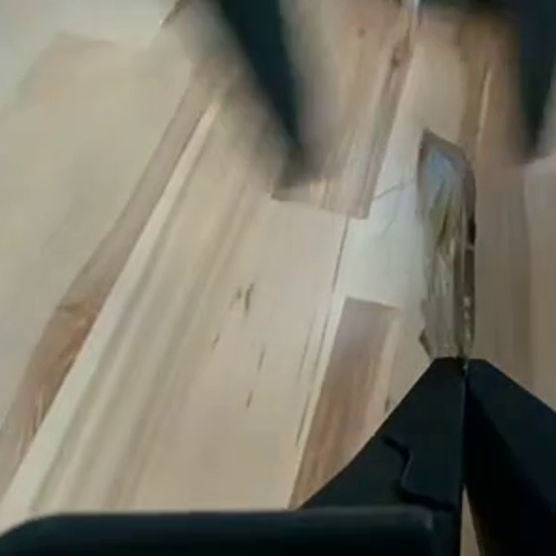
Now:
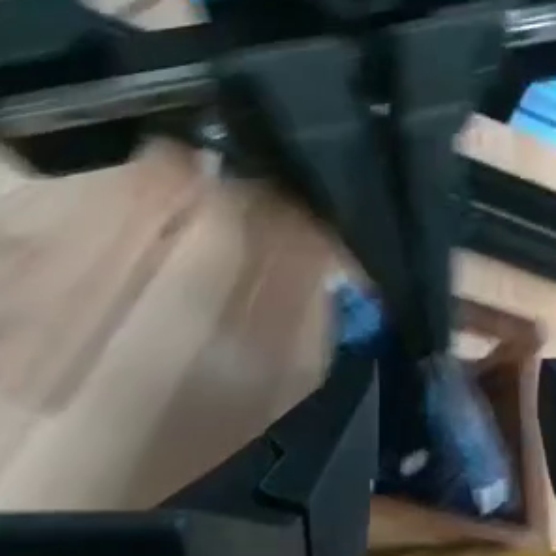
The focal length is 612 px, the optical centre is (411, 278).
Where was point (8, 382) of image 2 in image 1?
[320, 204]
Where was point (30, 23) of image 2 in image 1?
moved
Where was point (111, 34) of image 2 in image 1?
moved
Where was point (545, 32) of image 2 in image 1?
out of view
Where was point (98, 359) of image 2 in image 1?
[378, 180]
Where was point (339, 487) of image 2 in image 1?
on the gripper
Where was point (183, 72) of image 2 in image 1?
out of view
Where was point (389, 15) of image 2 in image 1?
out of view
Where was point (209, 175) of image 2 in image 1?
[413, 5]
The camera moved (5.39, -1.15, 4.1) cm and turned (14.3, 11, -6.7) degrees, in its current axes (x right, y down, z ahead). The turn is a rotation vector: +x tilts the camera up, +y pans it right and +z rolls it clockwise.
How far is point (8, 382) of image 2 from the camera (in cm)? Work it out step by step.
Match in image 1: (320, 204)
Lens distortion: small
Without the rotation = (320, 204) rotated by (-14.3, -11, 6.7) degrees = (195, 340)
Disparity in x = 195 - 8 = 187 px
Pixels from centre = 195 - 411 = -216 px
Depth = (focal length * move right - pixels from centre * move ahead) / disparity = (612 * 5.39 - (-216) * 4.1) / 187 = (3298.68 - (-885.6)) / 187 = 4184.28 / 187 = 22.4 cm
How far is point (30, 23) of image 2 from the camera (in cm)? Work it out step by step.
Match in image 1: it moved, so can't triangulate
Depth by eye ~ 12.8 cm
